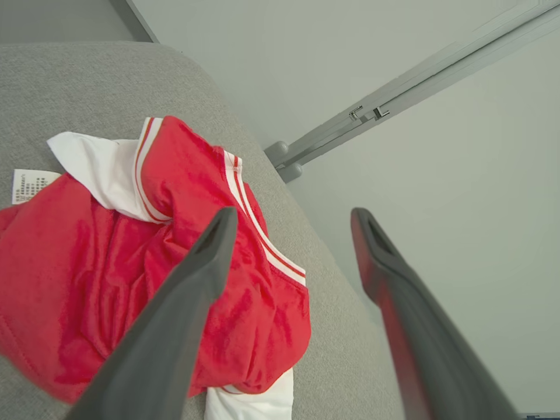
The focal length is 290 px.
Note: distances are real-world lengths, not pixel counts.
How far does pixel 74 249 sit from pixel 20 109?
0.408ft

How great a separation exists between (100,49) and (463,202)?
0.647m

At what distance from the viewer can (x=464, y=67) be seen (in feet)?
1.448

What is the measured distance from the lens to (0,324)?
0.456 ft

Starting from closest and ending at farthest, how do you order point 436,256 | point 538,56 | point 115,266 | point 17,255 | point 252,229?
point 17,255
point 115,266
point 252,229
point 538,56
point 436,256

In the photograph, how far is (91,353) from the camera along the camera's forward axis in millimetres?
162

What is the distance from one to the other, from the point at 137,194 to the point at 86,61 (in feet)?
0.531

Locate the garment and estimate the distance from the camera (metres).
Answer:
[103, 268], 0.177 metres

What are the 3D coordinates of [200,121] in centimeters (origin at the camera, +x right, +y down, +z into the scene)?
(-9.4, -10.7, 33.8)

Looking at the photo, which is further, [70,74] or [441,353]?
[70,74]

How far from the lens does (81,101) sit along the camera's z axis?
236 mm

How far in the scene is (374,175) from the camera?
63.7 centimetres

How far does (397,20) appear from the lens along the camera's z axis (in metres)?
0.465

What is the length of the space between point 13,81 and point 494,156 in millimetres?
663

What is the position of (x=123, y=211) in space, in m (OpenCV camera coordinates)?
(-0.106, 0.001, 0.194)

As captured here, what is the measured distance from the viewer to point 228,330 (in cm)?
18.7

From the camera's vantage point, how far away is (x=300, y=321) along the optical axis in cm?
25.7

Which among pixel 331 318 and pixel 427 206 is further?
pixel 427 206
